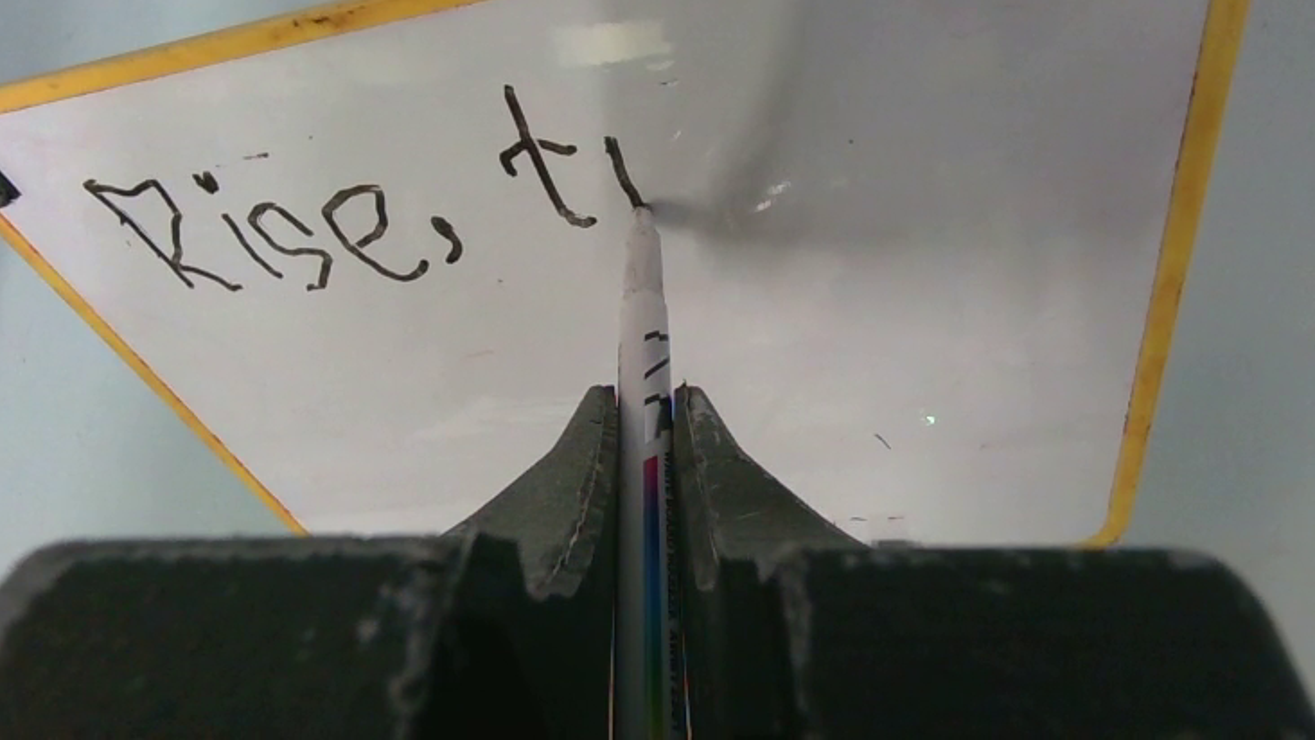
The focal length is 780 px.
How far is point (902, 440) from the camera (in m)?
0.21
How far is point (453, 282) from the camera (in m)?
0.20
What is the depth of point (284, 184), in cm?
18.8
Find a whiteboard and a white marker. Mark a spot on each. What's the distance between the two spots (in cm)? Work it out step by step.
Whiteboard: at (891, 85), depth ≈ 14.7 cm
White marker: at (649, 658), depth ≈ 9.5 cm
Gap in the image plane ≈ 9.7 cm
Depth gap = 14.7 - 9.5 = 5.2 cm
Distance = √(gap in the image plane² + depth gap²) = √(9.7² + 5.2²) = 11.0 cm
